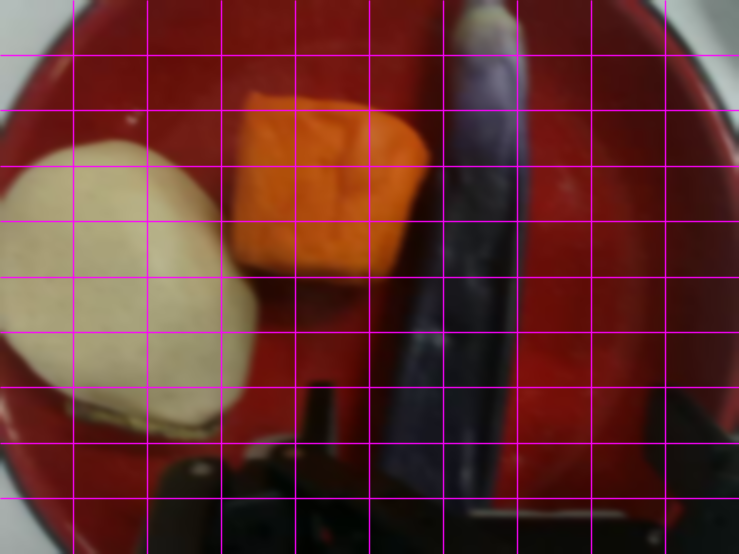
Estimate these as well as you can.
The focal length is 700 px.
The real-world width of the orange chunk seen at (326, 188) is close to 5 cm.
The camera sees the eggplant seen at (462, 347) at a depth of 21 cm.
